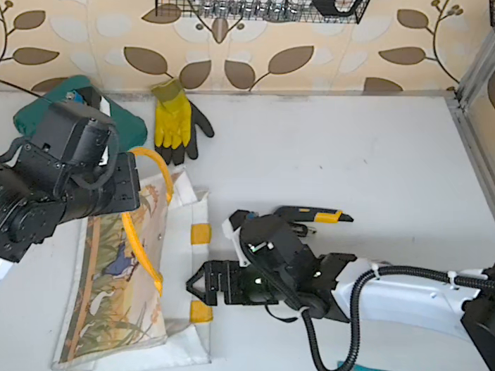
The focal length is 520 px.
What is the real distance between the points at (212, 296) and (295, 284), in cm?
14.7
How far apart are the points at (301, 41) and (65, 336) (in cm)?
76.7
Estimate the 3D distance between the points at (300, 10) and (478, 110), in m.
0.63
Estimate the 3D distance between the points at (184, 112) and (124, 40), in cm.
20.7
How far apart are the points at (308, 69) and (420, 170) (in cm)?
33.1
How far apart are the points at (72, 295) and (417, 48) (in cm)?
89.8
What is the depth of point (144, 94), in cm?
122.9
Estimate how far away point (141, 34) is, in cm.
113.0
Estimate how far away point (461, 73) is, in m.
1.22
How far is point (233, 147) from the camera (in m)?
1.16
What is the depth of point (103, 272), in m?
0.90
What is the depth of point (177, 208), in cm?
91.2
